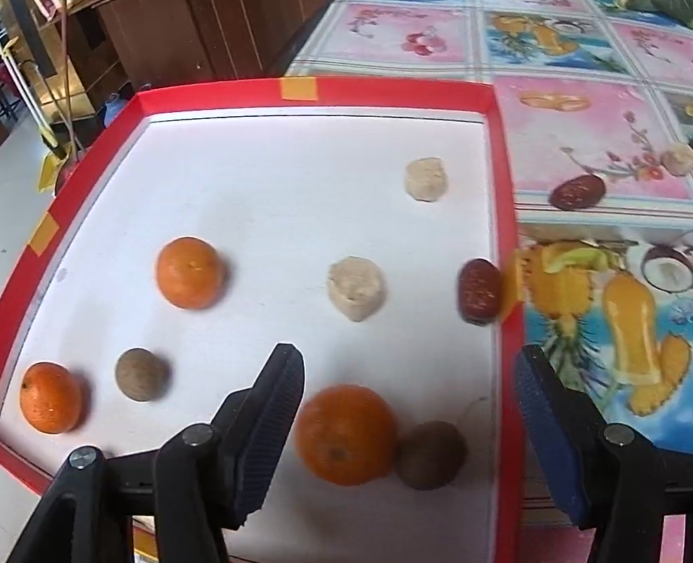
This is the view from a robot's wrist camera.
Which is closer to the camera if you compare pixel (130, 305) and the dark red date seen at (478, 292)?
The dark red date seen at (478, 292)
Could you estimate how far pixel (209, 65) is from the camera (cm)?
131.2 centimetres
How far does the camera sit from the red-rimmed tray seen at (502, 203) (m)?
0.185 metres
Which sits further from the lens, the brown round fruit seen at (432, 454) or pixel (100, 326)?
Pixel (100, 326)
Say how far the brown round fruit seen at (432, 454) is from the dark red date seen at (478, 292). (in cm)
7.0 centimetres
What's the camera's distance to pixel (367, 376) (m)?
0.166 metres
